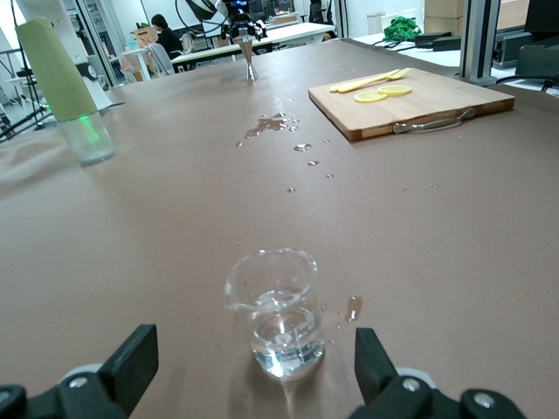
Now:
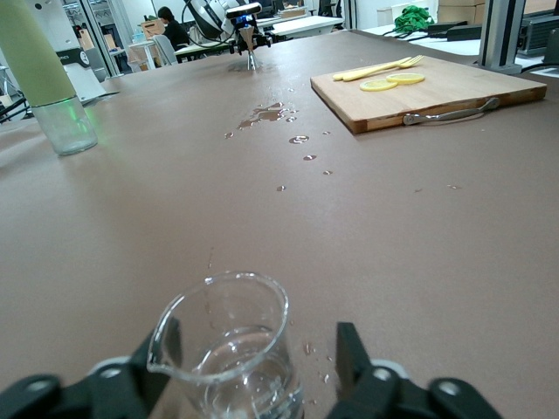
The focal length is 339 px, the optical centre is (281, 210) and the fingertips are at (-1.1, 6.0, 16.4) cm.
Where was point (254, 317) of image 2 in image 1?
[289, 280]
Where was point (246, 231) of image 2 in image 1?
[265, 225]
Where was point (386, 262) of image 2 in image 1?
[381, 245]
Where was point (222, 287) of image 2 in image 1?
[270, 258]
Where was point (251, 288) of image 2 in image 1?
[289, 259]
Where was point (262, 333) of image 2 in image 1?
[292, 293]
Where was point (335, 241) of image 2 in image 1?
[340, 230]
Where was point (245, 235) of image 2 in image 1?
[265, 228]
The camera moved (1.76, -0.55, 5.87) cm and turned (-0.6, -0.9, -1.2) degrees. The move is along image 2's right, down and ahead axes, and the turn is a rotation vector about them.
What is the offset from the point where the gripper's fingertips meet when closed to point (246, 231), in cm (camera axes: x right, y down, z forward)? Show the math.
Match in image 1: (265, 225)
Lens distortion: small
Corrected for the turn = (265, 225) rotated by (0.6, 0.9, 1.2) degrees = (270, 221)
Parallax in x = 270 - 246 = 24 px
Pixels from centre = 270 - 281 = -11 px
Depth = (focal length × move right - pixels from centre × move ahead) / parallax = (339 × 1.76 - (-11) × 5.87) / 24 = (596.64 - (-64.57)) / 24 = 661.21 / 24 = 27.6 cm
Right of the camera = (x - centre x) × depth / focal length = (246 - 281) × 27.6 / 339 = -2.8 cm
Down from the camera = (y - centre y) × depth / focal length = (231 - 210) × 27.6 / 339 = 1.7 cm
Offset = (right, down, depth) - fingertips = (-2.8, 1.7, 27.6) - (-1.1, 6.0, 16.4) = (-1.7, -4.3, 11.2) cm
Between the fingers? no
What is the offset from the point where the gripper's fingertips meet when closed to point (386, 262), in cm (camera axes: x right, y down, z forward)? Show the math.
Match in image 1: (381, 245)
Lens distortion: small
Corrected for the turn = (381, 245) rotated by (0.6, 0.9, 1.2) degrees = (386, 244)
Parallax in y = 244 - 262 = -18 px
Pixels from centre = 244 - 210 = 34 px
Depth = (focal length × move down - pixels from centre × move ahead) / parallax = (339 × (-0.55) - 34 × 5.87) / (-18) = (-186.45 - 199.58) / (-18) = -386.03 / (-18) = 21.4 cm
Right of the camera = (x - centre x) × depth / focal length = (386 - 281) × 21.4 / 339 = 6.6 cm
Down from the camera = (y - centre y) × depth / focal length = (262 - 210) × 21.4 / 339 = 3.3 cm
Offset = (right, down, depth) - fingertips = (6.6, 3.3, 21.4) - (-1.1, 6.0, 16.4) = (7.7, -2.7, 5.0) cm
Between the fingers? no
